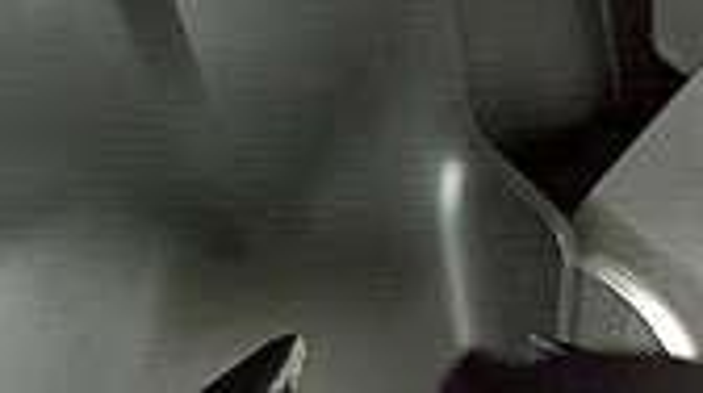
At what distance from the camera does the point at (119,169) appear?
0.115 m

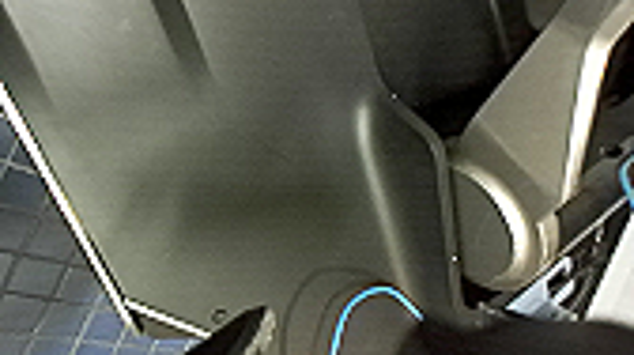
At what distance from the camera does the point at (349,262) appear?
0.262 m

